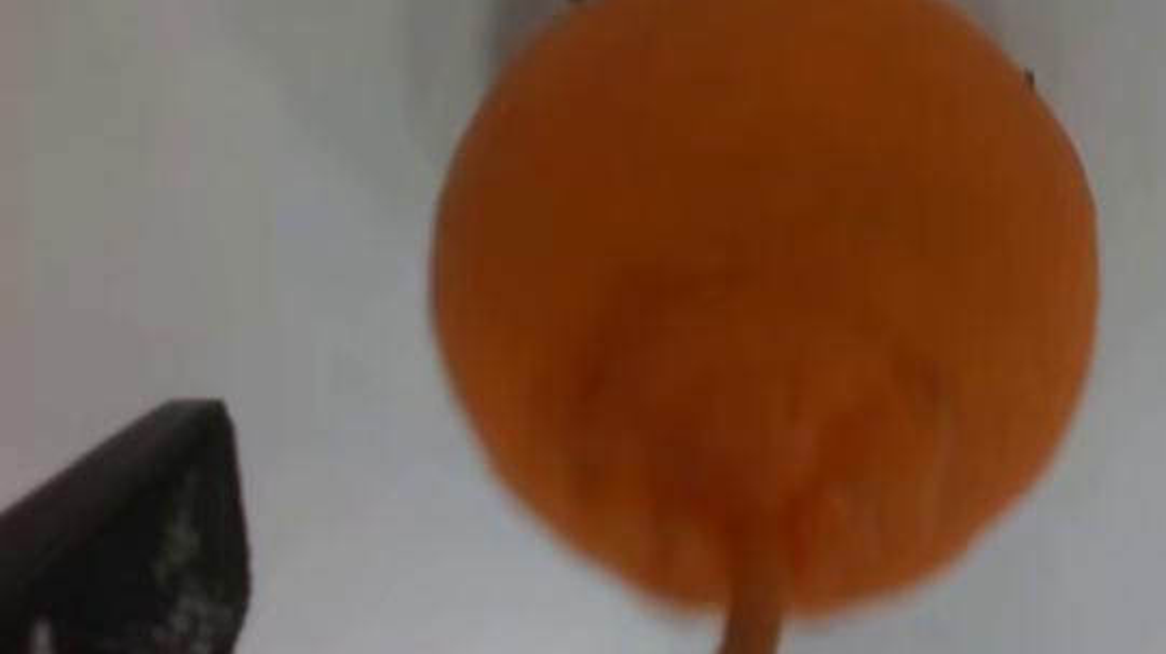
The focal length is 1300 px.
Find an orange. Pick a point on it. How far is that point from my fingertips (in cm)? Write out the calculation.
Where the fingertips would meet: at (737, 495), depth ≈ 12.0 cm
Orange: at (765, 270), depth ≈ 13.9 cm
Ahead = object depth − fingertip depth = 13.9 − 12.0 = 1.9 cm
Right of the fingertips ≈ 0.4 cm
Down from the fingertips ≈ -1.9 cm
Straight-line distance = √(ahead² + right² + down²) = √(1.9² + 0.4² + (-1.9)²) = 2.7 cm
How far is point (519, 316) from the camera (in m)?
0.147
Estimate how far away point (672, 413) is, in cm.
13.4
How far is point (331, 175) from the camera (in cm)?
20.6
